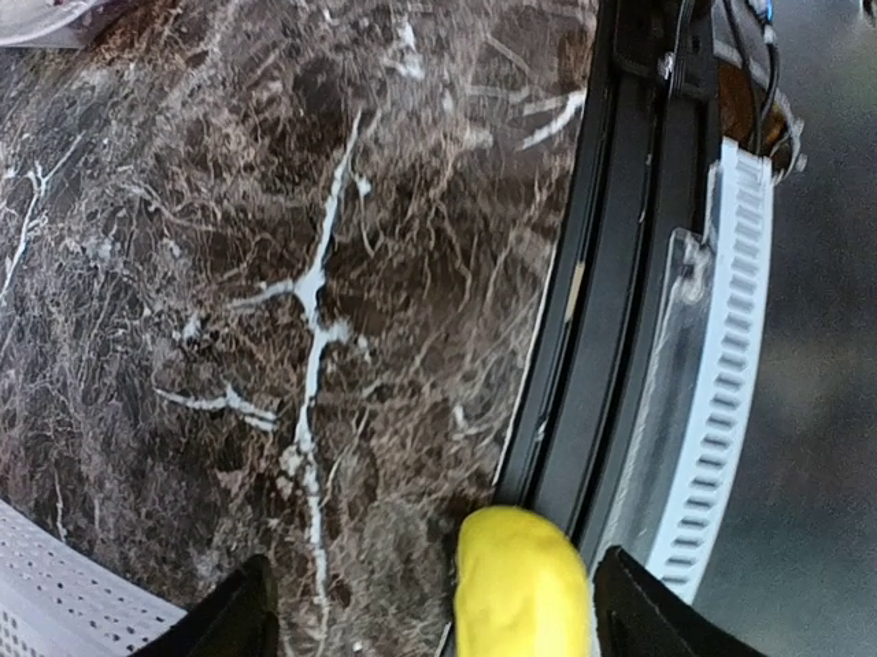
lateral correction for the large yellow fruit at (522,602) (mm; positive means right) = 34
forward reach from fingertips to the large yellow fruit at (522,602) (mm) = 39
